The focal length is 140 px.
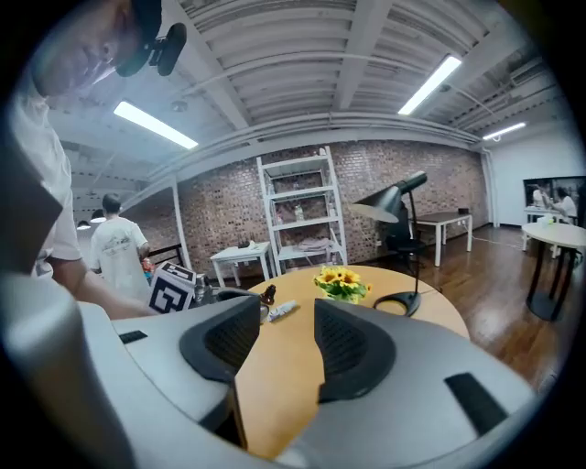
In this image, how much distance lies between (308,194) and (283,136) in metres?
1.24

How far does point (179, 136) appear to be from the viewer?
1315 mm

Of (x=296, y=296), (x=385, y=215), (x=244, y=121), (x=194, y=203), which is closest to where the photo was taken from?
(x=385, y=215)

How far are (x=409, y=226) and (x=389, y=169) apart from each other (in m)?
1.17

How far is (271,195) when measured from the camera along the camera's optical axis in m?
1.80

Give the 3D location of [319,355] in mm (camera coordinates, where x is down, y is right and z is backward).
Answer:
(370, 85, -312)

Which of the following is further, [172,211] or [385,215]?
[172,211]

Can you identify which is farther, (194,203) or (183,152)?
(194,203)

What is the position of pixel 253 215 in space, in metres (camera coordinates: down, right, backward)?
(-0.248, -0.692, -2.552)

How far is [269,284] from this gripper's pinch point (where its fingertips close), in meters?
0.80

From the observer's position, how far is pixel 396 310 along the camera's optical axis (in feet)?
1.29

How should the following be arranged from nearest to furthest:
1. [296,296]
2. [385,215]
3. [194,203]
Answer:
[385,215], [296,296], [194,203]

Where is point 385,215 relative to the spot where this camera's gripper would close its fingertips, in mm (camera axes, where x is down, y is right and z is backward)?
(-90, 279, -237)

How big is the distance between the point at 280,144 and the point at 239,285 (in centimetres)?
280.5

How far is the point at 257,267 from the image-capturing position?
2645 mm

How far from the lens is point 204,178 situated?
2.58m

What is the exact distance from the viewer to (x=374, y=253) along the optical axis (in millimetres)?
2371

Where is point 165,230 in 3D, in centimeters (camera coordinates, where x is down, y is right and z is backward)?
(4.1, -316.6, -280.4)

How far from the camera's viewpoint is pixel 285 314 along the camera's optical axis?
53.2 cm

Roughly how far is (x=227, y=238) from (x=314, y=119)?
2.71 metres

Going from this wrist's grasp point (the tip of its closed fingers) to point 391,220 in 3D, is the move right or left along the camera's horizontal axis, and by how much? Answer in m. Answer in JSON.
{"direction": "right", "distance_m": 0.320}

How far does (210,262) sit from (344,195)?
3.08m

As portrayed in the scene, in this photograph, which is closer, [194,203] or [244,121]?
[244,121]

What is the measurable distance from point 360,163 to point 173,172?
13.139 ft

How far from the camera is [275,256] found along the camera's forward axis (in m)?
1.89

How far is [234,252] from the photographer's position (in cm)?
200.9

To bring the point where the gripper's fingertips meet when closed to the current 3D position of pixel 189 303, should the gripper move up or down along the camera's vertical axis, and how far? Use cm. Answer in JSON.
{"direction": "down", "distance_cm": 5.1}
